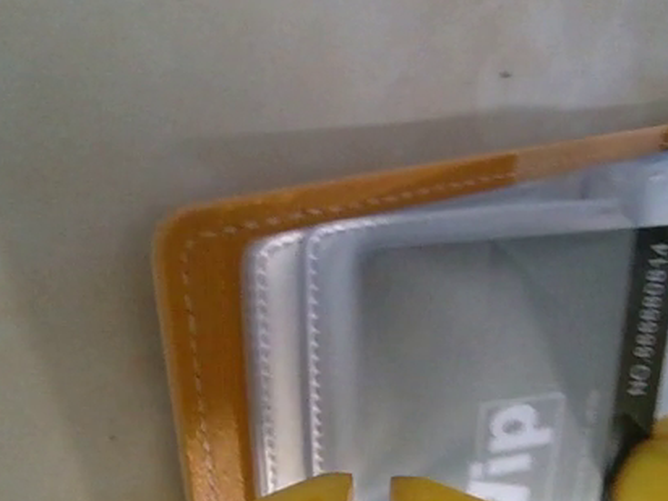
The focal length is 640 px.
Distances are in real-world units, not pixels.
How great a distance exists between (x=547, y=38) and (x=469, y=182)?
0.03 m

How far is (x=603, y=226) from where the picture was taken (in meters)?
0.10

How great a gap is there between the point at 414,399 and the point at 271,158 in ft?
0.14

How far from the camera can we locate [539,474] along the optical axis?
0.11 meters

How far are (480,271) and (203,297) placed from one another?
4.1cm

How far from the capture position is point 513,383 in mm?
101

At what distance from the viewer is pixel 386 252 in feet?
0.29

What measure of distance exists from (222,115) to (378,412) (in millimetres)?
48

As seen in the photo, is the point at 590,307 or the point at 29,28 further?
the point at 590,307

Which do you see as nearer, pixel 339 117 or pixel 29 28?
pixel 29 28

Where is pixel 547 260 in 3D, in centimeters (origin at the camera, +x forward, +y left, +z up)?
(9.7, -3.3, -0.2)

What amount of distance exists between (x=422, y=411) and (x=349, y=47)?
0.06 m

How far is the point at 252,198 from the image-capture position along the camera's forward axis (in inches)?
3.34

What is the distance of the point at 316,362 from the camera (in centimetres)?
8.8

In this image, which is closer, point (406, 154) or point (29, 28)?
point (29, 28)

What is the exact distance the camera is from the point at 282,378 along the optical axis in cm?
8.7

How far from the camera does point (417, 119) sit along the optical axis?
10.0cm

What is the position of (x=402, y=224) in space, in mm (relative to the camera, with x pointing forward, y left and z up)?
(90, -10, 4)

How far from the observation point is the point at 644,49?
0.12m

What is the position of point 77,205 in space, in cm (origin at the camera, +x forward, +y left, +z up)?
(7.7, 3.0, 0.5)
